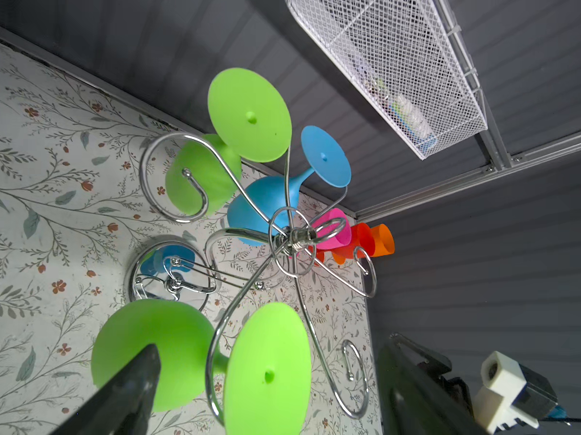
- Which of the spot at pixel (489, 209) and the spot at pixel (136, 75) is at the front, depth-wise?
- The spot at pixel (136, 75).
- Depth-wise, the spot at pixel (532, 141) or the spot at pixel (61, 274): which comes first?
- The spot at pixel (61, 274).
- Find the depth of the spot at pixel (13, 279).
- 0.28 metres.
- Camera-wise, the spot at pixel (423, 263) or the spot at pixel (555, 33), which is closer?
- The spot at pixel (555, 33).
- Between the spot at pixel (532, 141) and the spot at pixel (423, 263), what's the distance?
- 0.41 metres.
